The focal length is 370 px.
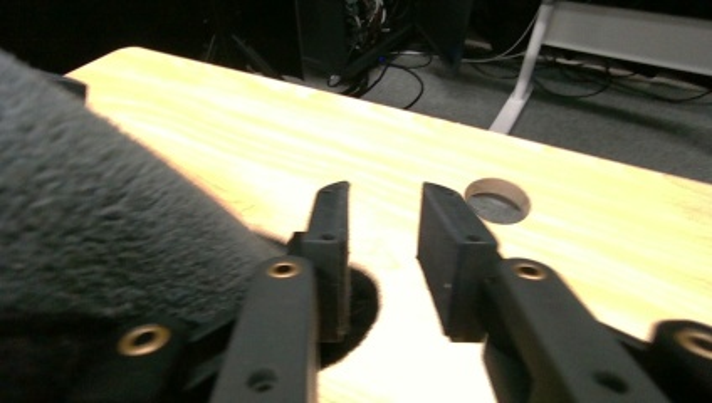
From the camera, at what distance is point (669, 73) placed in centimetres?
145.8

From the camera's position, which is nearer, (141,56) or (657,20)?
(141,56)

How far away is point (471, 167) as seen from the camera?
1.010 feet

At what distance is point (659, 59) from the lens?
1164 millimetres

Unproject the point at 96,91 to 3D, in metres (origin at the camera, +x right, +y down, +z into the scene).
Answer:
(-0.314, -0.133, 0.439)

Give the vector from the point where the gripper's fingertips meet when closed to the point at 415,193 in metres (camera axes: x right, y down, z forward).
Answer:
(0.039, -0.012, 0.178)

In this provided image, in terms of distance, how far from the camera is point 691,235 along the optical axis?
9.74 inches

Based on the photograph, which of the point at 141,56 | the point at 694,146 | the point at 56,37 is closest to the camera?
the point at 141,56

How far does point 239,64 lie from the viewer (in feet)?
4.699

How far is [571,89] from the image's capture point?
1.508m

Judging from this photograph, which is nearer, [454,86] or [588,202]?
[588,202]

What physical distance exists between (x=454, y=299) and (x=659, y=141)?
1582 millimetres

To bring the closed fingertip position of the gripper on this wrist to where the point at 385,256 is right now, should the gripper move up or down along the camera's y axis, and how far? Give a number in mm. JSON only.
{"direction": "down", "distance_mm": 31}

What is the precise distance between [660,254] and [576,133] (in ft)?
4.142

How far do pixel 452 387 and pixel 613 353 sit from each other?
0.532 ft

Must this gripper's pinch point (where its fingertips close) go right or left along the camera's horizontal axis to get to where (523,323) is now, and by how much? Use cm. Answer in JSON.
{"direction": "right", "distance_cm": 1.8}

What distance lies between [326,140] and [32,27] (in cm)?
115.7

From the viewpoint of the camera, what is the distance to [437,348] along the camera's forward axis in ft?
0.675

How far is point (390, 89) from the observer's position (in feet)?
5.227

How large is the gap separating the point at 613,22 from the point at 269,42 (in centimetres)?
120.8

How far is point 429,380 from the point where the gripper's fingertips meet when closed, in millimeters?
125

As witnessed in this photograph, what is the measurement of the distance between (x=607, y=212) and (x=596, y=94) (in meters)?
1.511

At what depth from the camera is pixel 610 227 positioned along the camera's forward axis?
10.10 inches

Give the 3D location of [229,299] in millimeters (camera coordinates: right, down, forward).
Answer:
(-26, 21, 76)

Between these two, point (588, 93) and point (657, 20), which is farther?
point (588, 93)

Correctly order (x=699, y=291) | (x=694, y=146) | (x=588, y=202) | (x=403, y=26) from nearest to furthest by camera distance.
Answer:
(x=699, y=291) → (x=588, y=202) → (x=694, y=146) → (x=403, y=26)

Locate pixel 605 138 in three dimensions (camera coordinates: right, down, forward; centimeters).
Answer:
(88.6, -22.2, 128.5)
